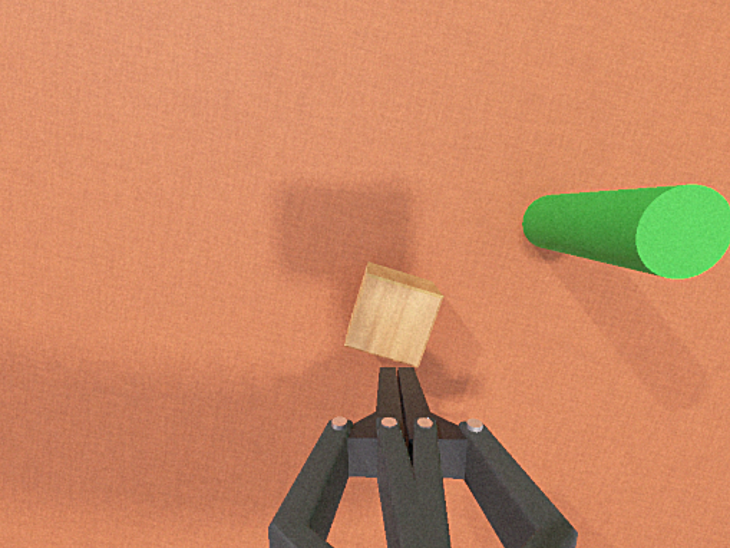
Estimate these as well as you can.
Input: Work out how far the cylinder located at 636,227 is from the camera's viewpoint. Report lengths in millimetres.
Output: 100 mm
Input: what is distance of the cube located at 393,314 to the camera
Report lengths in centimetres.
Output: 15.2 cm
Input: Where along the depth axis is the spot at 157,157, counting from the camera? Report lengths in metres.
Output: 0.176 m
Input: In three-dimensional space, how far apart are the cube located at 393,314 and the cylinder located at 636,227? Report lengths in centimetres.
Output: 8.8 cm
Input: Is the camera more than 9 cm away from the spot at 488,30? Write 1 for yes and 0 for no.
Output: 1
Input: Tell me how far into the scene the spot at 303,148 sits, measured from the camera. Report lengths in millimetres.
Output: 174 mm
